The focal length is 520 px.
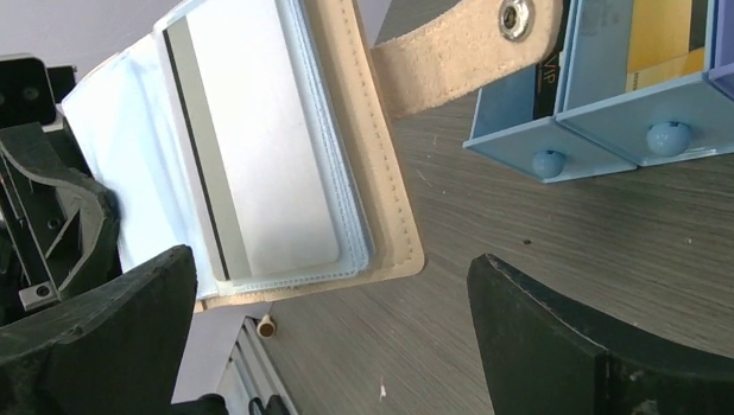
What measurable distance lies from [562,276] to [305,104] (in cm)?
25.7

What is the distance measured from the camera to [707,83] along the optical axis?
0.221 m

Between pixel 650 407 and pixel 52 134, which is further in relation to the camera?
pixel 52 134

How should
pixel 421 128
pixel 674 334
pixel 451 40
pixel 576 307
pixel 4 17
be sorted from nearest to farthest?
pixel 576 307
pixel 451 40
pixel 674 334
pixel 421 128
pixel 4 17

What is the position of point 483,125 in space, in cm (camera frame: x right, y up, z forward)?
(7.9, 5.6, 35.3)

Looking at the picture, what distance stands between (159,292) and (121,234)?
0.105 meters

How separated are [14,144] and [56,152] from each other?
0.021 m

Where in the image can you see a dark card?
(555, 62)

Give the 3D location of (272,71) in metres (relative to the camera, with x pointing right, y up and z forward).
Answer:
(-0.027, 0.039, 0.144)

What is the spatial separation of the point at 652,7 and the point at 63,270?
357 mm

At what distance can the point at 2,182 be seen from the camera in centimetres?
26.3

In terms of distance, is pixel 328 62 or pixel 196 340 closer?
pixel 328 62

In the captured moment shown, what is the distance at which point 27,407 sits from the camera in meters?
0.068

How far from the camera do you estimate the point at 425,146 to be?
52.9 centimetres

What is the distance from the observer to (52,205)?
25.6 centimetres

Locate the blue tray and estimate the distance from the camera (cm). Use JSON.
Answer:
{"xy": [595, 127], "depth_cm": 27.8}

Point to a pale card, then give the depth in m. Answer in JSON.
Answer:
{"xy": [267, 145], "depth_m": 0.149}

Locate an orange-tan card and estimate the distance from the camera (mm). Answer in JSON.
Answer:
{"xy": [668, 1], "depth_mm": 302}

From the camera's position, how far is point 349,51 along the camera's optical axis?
13.9cm

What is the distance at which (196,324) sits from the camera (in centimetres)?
79.3

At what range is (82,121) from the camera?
0.205 meters
